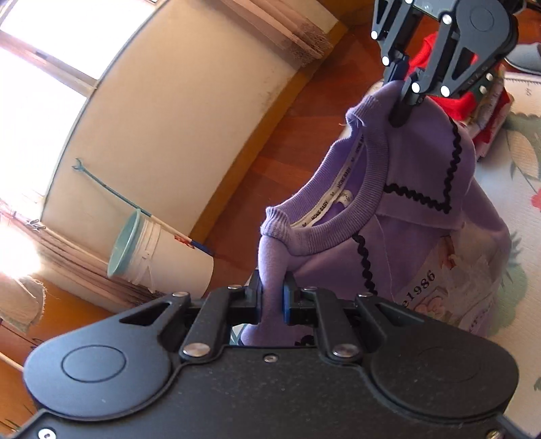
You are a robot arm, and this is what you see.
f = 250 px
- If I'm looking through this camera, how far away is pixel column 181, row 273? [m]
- 1.108 m
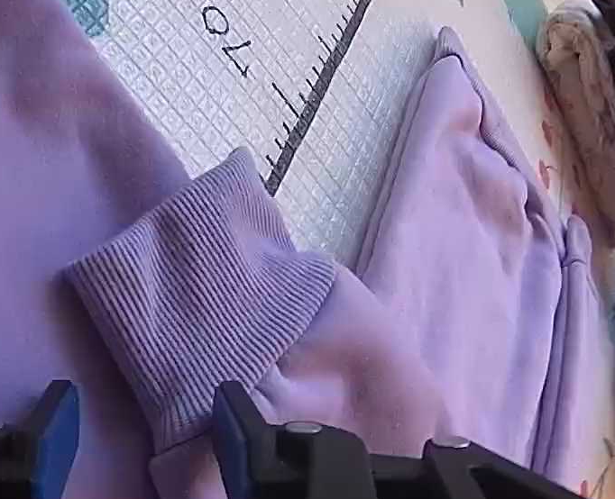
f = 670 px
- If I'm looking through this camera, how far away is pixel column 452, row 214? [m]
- 0.345 m
